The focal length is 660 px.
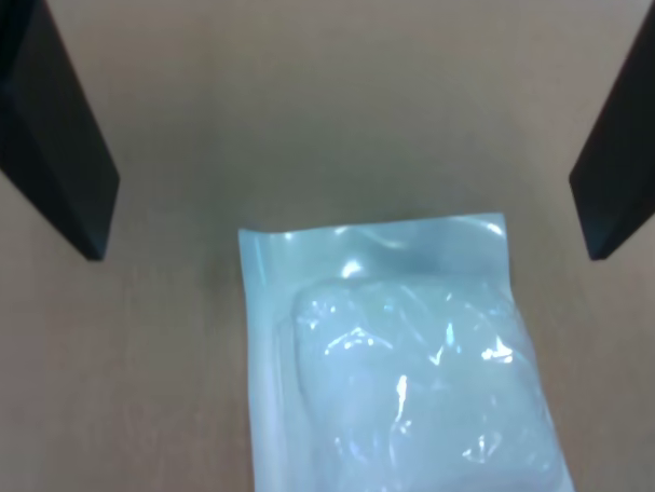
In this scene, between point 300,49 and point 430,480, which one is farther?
point 300,49

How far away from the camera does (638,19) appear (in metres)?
0.229

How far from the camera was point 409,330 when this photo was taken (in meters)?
0.135

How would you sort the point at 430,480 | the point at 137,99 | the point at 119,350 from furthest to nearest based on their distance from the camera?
1. the point at 137,99
2. the point at 119,350
3. the point at 430,480

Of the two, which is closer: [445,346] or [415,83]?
[445,346]

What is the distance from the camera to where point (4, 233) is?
0.171 m

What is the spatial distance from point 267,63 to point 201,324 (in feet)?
0.291

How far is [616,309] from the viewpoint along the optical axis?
0.571 feet

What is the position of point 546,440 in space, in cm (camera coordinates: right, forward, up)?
(4.2, 12.8, -3.7)

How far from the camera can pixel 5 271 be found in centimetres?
16.6

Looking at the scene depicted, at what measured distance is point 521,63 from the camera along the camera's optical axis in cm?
21.5

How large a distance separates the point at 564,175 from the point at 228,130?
0.098 m

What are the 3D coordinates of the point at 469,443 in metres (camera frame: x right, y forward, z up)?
(0.027, 0.126, -0.037)

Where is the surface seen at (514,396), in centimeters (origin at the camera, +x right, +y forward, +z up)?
(3.6, 13.1, -3.0)

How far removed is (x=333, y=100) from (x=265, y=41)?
0.103ft

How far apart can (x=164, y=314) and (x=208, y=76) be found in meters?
0.079

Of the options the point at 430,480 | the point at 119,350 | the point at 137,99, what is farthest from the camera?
the point at 137,99

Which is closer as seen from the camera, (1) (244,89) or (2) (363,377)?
(2) (363,377)

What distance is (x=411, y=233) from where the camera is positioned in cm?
17.7

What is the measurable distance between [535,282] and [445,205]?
0.032m

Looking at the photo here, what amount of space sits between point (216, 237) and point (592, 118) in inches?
4.73

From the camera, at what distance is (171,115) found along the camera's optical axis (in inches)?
7.65

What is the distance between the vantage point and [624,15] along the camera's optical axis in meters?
0.230
